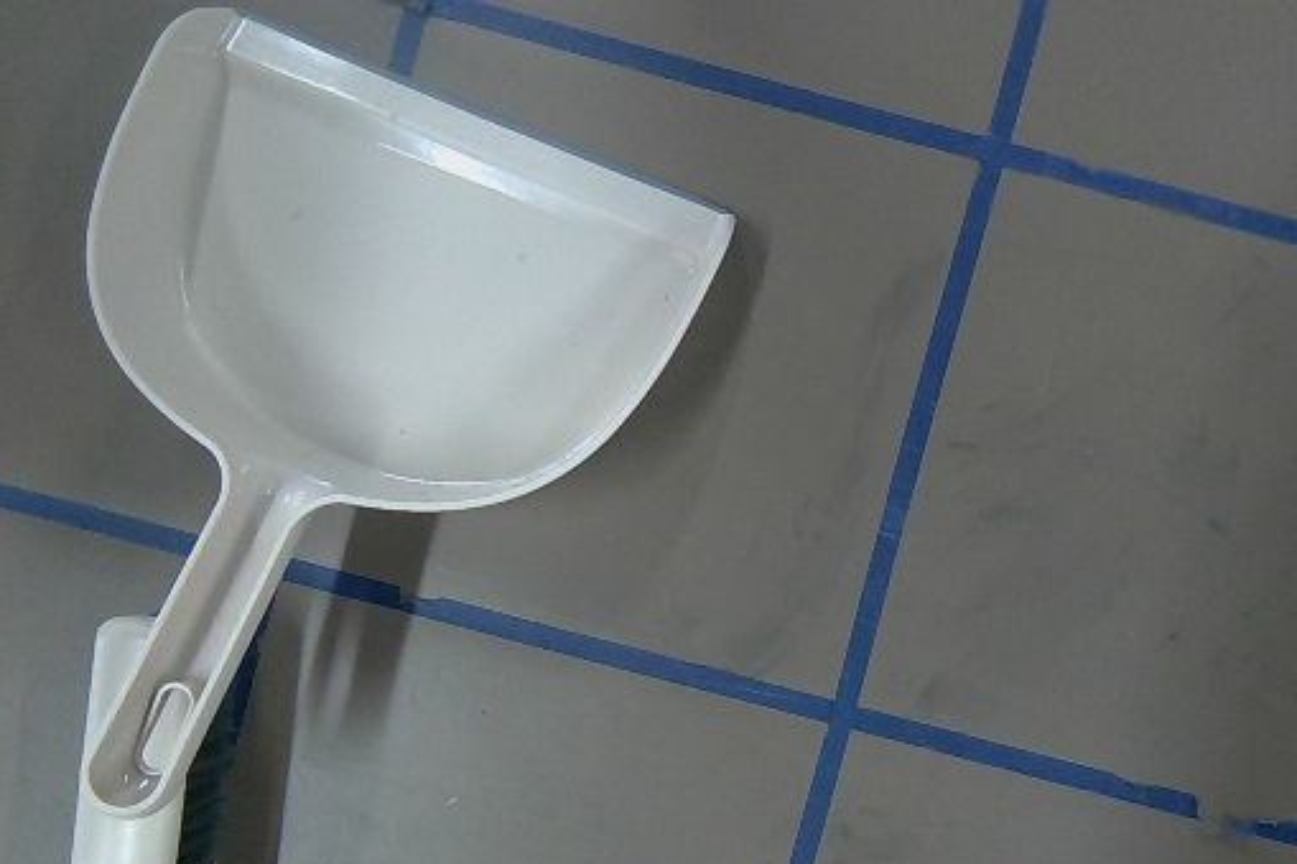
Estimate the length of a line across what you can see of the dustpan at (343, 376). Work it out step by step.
Physical span: about 28.6 cm
Opposite edges: (174, 793), (453, 109)
Span in pixels = sqrt((453 - 174)^2 + (793 - 109)^2) = 739 px
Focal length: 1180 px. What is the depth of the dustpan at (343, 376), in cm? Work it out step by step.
Depth = focal length * physical span / span in pixels = 1180 * 28.6 / 739 = 45.7 cm
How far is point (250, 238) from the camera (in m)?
0.48
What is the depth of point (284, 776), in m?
0.49
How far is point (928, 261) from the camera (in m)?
0.48
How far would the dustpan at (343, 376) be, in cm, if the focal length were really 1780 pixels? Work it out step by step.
Depth = focal length * physical span / span in pixels = 1780 * 28.6 / 739 = 68.9 cm
